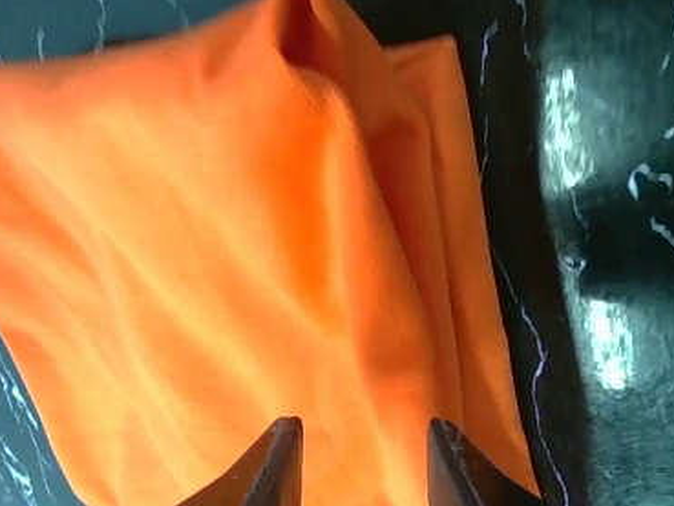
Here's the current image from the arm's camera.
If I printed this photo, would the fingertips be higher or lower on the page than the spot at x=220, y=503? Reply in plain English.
The fingertips are higher in the photo.

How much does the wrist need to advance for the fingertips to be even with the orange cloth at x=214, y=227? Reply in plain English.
Only counting the approach direction, the orange cloth at x=214, y=227 is forward of the fingertip plane by 5.1 centimetres.

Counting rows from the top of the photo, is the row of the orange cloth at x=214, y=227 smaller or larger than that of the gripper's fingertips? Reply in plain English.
The row number is smaller for the orange cloth at x=214, y=227.

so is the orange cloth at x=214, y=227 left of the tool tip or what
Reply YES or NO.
YES

